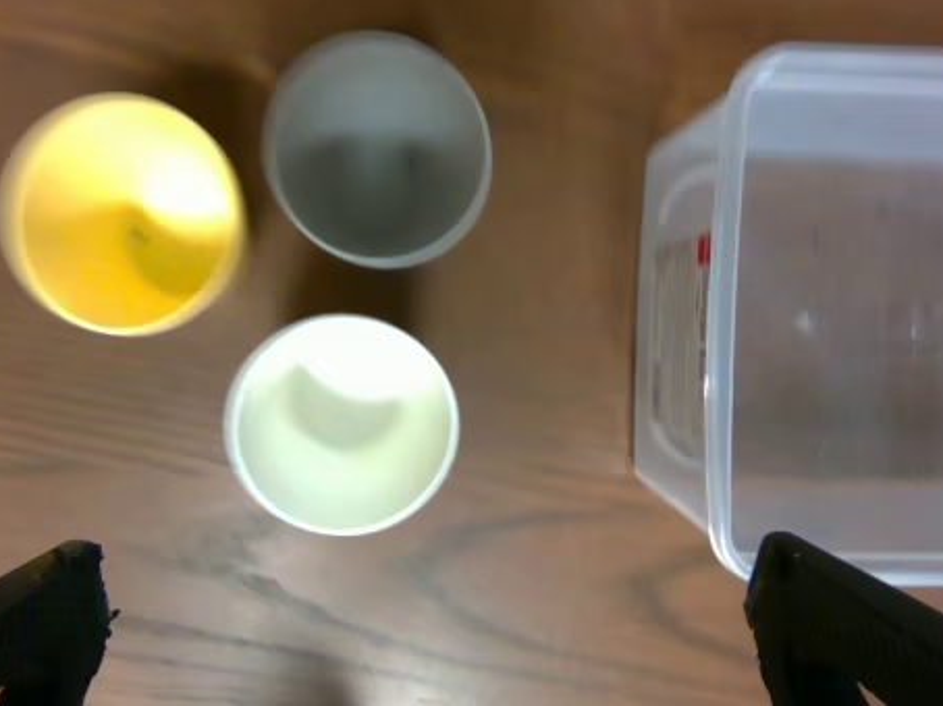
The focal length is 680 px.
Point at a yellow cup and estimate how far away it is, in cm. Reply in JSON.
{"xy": [121, 198], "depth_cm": 28.3}
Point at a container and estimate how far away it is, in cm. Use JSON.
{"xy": [854, 341], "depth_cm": 33.9}
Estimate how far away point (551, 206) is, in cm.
32.0
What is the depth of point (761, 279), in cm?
33.2
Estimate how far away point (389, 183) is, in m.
0.31
